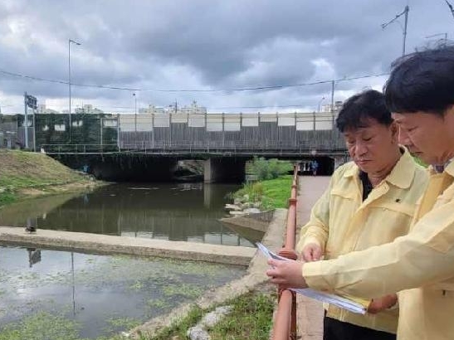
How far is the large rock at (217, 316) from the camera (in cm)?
468.2
